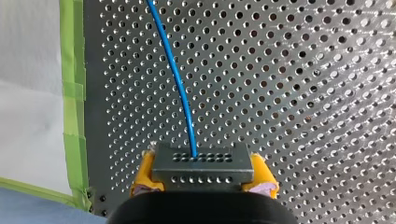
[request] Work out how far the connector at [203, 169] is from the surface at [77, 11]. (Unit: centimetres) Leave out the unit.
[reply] 38.2
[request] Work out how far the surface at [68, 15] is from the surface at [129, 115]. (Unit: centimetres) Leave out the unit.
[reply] 16.7
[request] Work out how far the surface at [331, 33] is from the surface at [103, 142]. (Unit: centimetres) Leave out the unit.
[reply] 36.7
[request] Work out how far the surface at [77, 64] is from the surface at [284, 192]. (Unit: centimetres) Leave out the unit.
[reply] 36.1
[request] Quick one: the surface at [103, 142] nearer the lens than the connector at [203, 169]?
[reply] no
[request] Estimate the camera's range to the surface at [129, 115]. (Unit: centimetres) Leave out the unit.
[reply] 43.3
